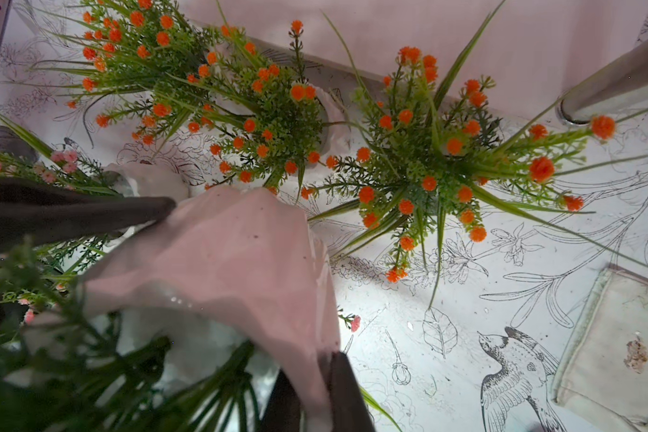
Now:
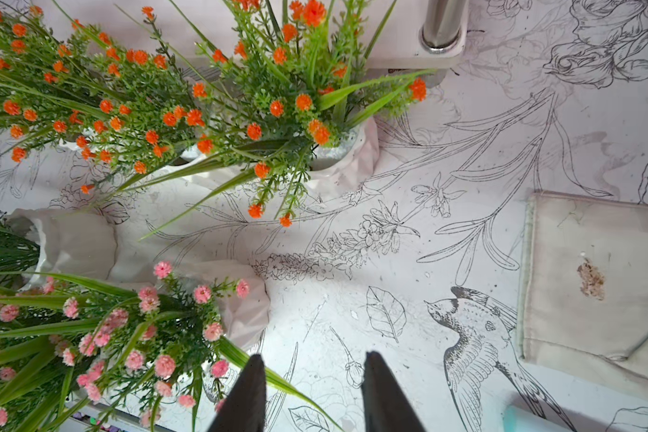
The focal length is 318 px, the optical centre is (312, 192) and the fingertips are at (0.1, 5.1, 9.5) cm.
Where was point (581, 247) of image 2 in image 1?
[638, 327]
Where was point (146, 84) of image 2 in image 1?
[284, 105]
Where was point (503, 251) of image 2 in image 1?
[563, 309]
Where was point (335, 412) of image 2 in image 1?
[377, 397]
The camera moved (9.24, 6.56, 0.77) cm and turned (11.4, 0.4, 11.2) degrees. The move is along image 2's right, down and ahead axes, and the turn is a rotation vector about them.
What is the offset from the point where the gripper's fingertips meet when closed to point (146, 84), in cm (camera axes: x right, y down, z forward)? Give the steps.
Same point in image 1: (284, 105)
Lens distortion: small
With the camera's turn undone = (284, 105) rotated by (-11.4, -0.4, -11.2) degrees = (273, 177)
Disparity in x = 273 − 146 = 127 px
Pixels from centre = 273 − 312 = -39 px
Depth = (focal length × move right − pixels from centre × move ahead) / disparity = (318 × 9.24 − (-39) × 0.77) / 127 = (2938.32 − (-30.03)) / 127 = 2968.35 / 127 = 23.4 cm
Right of the camera ≈ -12.2 cm
Down from the camera ≈ -7.4 cm
Offset = (right, down, depth) − fingertips = (-12.2, -7.4, 23.4) − (0.1, 5.1, 9.5) = (-12.3, -12.5, 13.9) cm
Between the fingers? no
